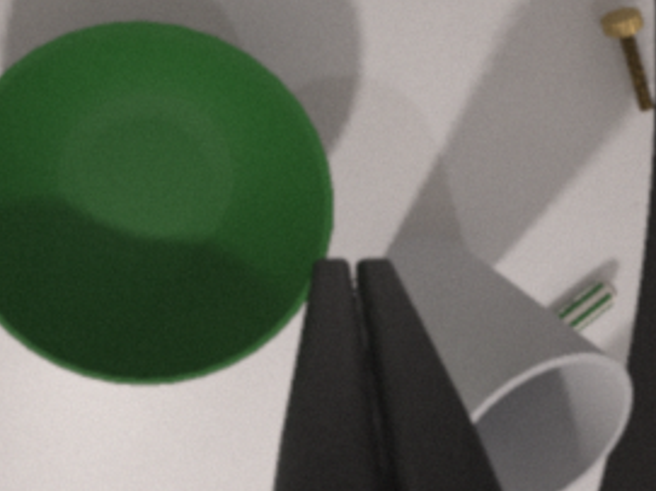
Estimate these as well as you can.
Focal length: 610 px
Question: What distance is the cup at column 499, row 354 from the camera at, in mm? Tell me briefly.
Answer: Somewhere near 172 mm.

Question: What distance is the bolt at column 625, row 27 from the camera at, in mm? Tell me briefly.
Answer: Somewhere near 224 mm.

Question: What distance is the bowl at column 141, row 204 from the camera at, in mm? Tell me briefly.
Answer: Somewhere near 225 mm.

Question: What distance is the surface at column 127, row 489 from the camera at, in mm? Tell me briefly.
Answer: Somewhere near 289 mm.

Question: What distance is the surface at column 545, row 293 from the camera at, in mm? Tell me briefly.
Answer: Somewhere near 295 mm.

Question: What distance is the surface at column 485, row 318 from the camera at, in mm? Tell me briefly.
Answer: Somewhere near 190 mm.

Question: How far are the bolt at column 625, row 27 and the bowl at column 141, row 204 from each other, in mm? Tell me briefly.
Answer: ~211 mm

Question: Quick one: depth of the surface at column 194, row 339, in mm? Tell me briefly.
Answer: Roughly 222 mm.

